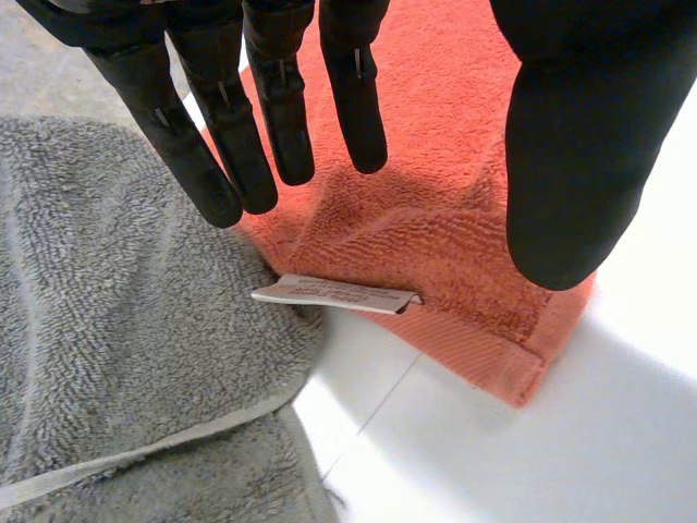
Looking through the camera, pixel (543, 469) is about 126 mm away.
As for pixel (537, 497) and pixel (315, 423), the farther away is pixel (315, 423).
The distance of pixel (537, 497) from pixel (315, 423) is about 78 mm.
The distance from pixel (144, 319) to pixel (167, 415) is 40 mm.
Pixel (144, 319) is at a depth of 178 mm.
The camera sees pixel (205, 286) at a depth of 181 mm.
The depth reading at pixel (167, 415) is 169 mm.
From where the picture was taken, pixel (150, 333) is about 177 mm away.
